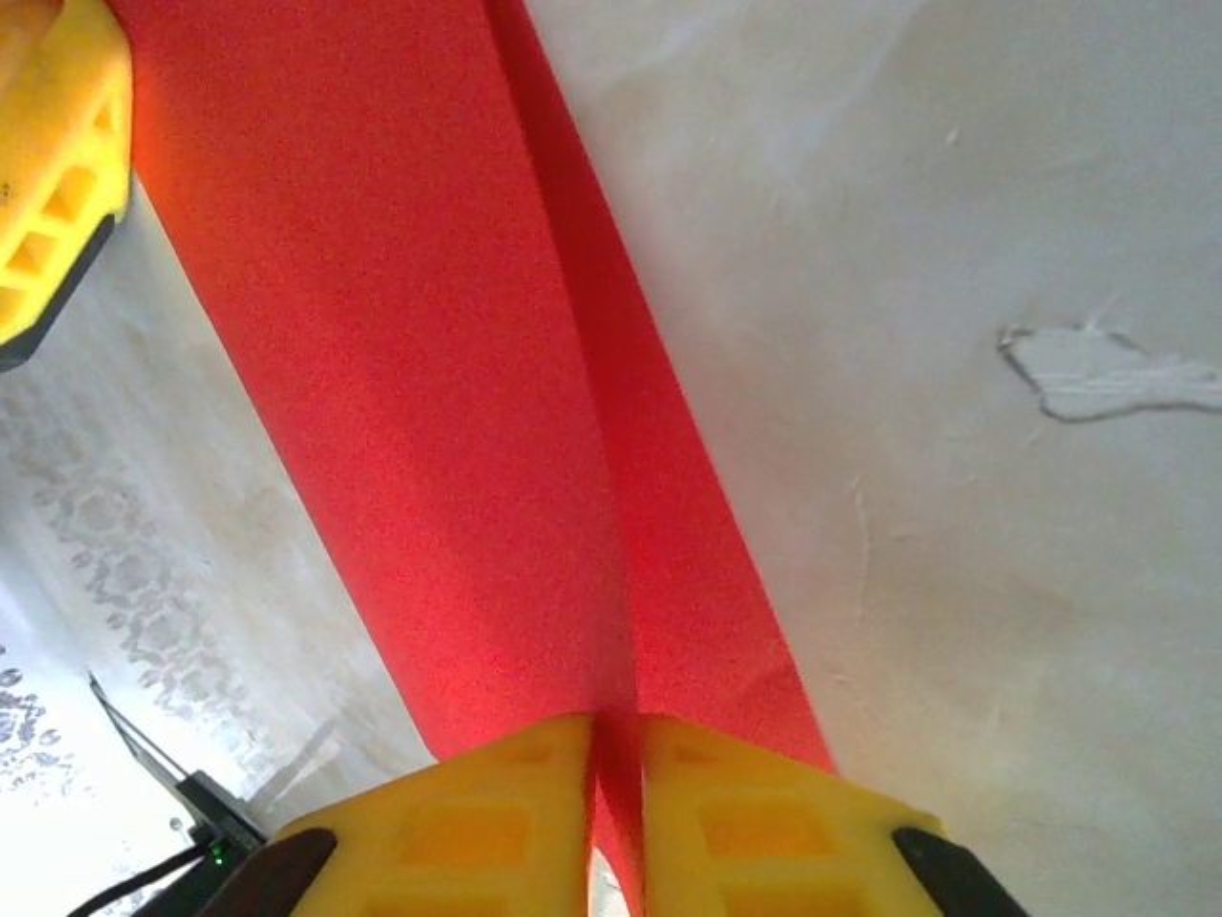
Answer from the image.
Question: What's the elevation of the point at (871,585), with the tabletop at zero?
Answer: Its height is 0.0 inches.

